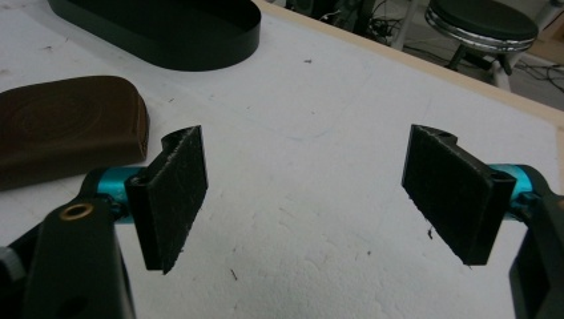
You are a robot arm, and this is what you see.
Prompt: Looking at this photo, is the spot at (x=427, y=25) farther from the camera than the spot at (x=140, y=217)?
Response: Yes

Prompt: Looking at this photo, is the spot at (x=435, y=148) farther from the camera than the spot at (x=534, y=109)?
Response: No

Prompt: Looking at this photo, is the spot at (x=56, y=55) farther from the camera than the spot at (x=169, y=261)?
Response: Yes

